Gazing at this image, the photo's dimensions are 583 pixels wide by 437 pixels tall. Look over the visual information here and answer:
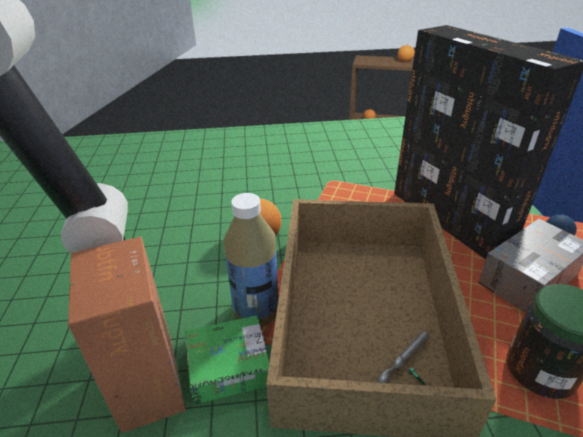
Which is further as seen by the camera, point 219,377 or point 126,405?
point 219,377

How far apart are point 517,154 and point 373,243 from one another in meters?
0.229

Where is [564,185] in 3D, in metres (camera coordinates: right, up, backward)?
(0.632, 0.077, -0.997)

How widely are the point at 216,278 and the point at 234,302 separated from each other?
0.308ft

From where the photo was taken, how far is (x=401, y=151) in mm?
717

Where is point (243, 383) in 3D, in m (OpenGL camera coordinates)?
(-0.050, -0.174, -0.453)

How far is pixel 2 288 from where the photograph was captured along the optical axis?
59.7cm

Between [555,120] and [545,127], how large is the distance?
16mm

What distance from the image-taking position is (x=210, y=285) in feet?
1.951

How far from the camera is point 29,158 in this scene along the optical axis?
1.198ft

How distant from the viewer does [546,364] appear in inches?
16.67

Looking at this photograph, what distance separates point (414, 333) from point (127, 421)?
329mm

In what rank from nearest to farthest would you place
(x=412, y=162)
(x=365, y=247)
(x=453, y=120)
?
(x=453, y=120)
(x=365, y=247)
(x=412, y=162)

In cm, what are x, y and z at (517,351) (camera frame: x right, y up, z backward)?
(23.8, -14.0, -45.3)

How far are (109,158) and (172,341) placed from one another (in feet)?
1.725

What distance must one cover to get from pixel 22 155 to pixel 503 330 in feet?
1.785

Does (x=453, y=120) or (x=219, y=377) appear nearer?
(x=219, y=377)

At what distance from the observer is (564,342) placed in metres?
0.403

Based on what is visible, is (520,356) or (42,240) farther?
(42,240)

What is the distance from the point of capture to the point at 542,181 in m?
1.070

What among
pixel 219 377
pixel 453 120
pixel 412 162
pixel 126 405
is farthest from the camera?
pixel 412 162

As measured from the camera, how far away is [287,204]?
75.0cm

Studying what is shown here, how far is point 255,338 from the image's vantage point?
483 millimetres
